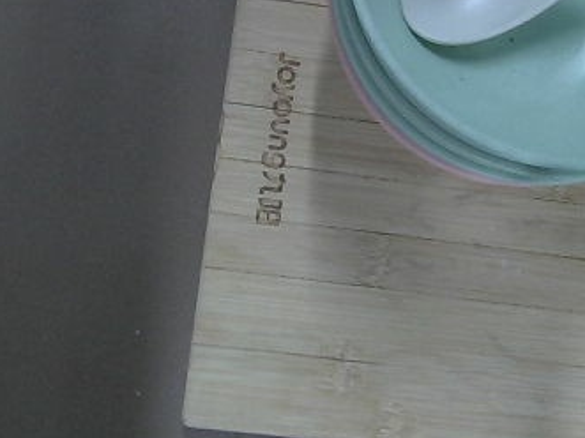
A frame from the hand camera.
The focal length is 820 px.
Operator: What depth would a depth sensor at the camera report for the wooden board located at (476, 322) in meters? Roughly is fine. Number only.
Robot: 0.34
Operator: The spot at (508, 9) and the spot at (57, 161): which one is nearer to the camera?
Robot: spot at (508, 9)
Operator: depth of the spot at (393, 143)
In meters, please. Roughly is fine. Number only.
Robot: 0.33
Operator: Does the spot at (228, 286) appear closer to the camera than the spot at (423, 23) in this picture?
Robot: no
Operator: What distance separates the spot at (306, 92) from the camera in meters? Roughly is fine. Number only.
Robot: 0.33
